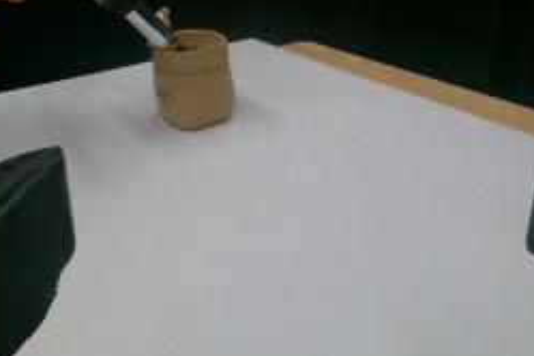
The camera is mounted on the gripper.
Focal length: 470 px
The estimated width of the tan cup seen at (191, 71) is 0.07 m.
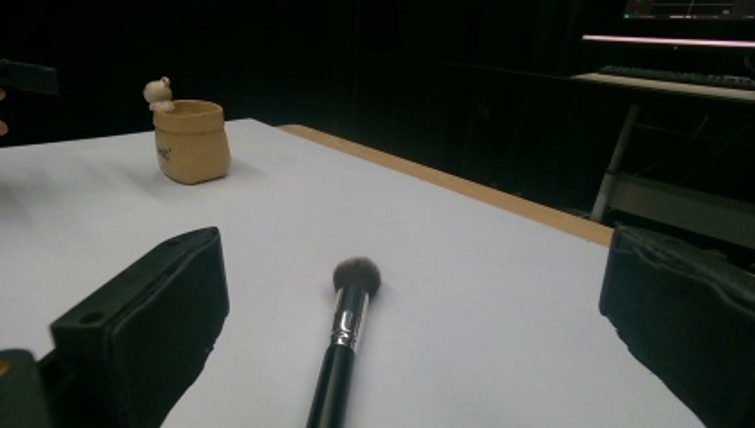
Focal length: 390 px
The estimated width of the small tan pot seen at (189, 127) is 0.07 m.
